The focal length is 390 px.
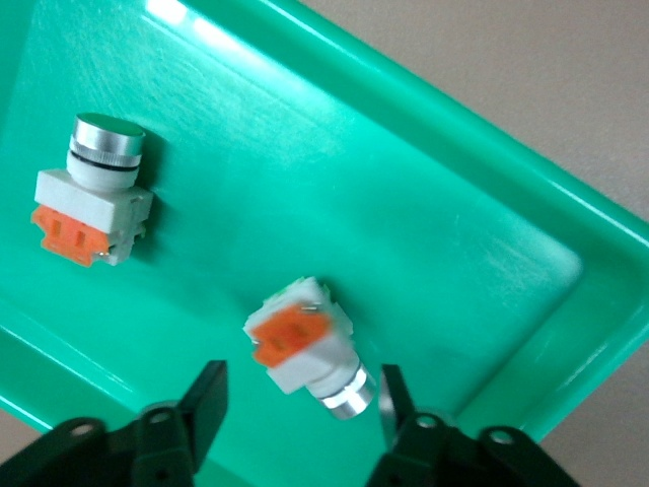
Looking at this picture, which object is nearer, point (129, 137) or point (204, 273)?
point (129, 137)

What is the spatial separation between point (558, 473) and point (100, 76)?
0.730ft

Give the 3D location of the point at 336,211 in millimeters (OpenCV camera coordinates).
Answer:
(4, -16, 179)

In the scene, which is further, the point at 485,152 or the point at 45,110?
the point at 45,110

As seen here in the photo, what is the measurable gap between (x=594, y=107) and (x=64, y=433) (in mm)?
206

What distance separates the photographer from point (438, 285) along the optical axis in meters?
0.181

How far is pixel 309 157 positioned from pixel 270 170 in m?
0.019

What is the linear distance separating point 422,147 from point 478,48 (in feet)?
0.138

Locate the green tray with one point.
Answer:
[487,255]

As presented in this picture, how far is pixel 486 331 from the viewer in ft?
0.600

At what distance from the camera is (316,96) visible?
0.166 meters

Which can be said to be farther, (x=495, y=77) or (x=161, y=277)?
(x=161, y=277)

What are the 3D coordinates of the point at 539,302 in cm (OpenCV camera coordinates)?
(9.5, 2.5, 17.5)

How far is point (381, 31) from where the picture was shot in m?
0.154

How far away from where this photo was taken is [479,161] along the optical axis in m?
0.151

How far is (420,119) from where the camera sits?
0.148 meters

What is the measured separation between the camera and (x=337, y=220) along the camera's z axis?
0.180m

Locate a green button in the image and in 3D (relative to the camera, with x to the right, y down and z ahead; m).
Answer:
[304,343], at (-0.010, 0.041, 0.168)

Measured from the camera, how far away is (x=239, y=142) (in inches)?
6.94
